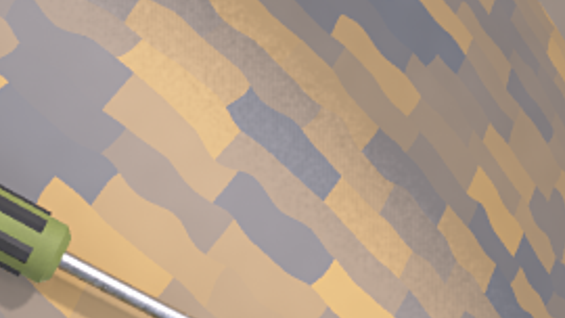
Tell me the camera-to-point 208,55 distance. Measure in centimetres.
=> 20.9
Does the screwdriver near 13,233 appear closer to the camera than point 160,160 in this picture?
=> Yes.
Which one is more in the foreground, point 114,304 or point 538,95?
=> point 114,304
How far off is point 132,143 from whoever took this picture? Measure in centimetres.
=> 18.7
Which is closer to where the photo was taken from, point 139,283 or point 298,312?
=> point 139,283
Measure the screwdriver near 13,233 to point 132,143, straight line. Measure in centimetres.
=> 6.1
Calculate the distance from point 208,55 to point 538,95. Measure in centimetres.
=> 24.3
